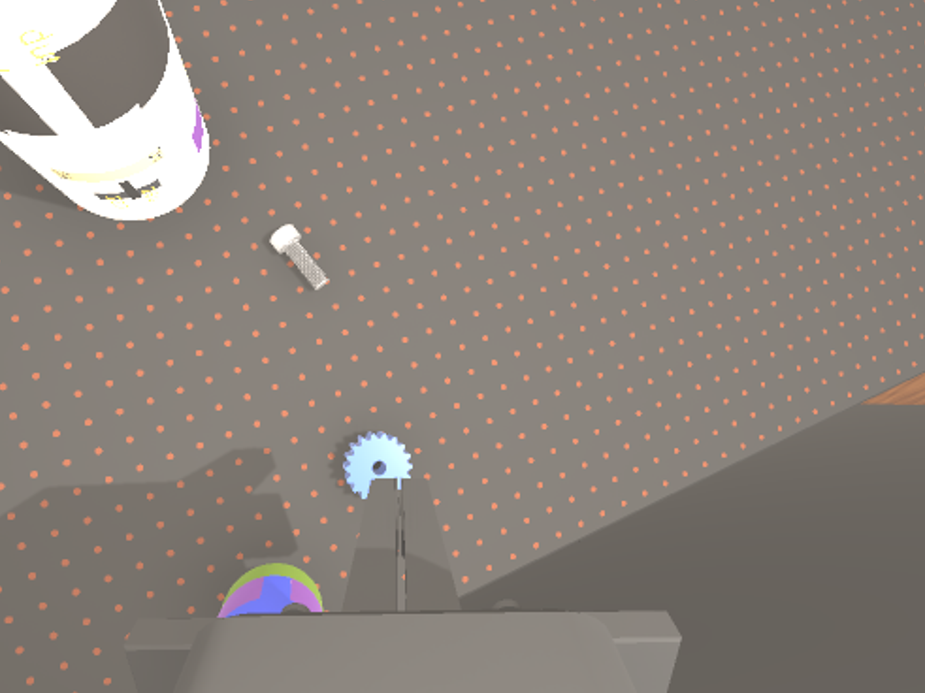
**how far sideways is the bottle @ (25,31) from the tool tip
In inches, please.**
To be in line with the bottle @ (25,31), the fingertips should slide 3 inches to the left.

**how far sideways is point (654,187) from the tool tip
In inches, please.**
To be in line with point (654,187), the fingertips should slide 5 inches to the right.

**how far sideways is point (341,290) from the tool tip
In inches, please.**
To be in line with point (341,290), the fingertips should slide 1 inch to the left.

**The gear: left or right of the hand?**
To bring the tool in line with the gear, nudge it left.

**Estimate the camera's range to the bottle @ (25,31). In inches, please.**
Measured from the camera, the bottle @ (25,31) is 4 inches away.

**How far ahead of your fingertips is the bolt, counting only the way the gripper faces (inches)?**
Depth-wise, along the approach, the bolt lies in front of the fingers by 4 inches.

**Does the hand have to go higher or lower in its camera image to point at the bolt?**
Going by the hand-eye camera, the hand must shift toward the bolt up.

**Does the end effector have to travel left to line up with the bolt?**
Yep

